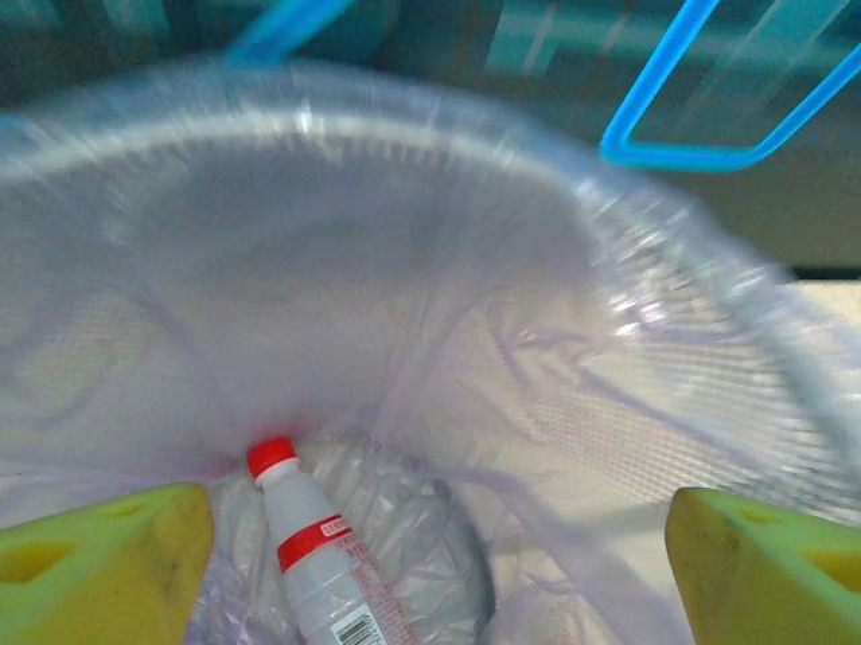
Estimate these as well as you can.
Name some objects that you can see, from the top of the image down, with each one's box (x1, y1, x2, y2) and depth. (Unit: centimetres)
1. blue wire hanger: [599, 0, 861, 172], 33.2 cm
2. white plastic bottle: [246, 438, 414, 645], 28.8 cm

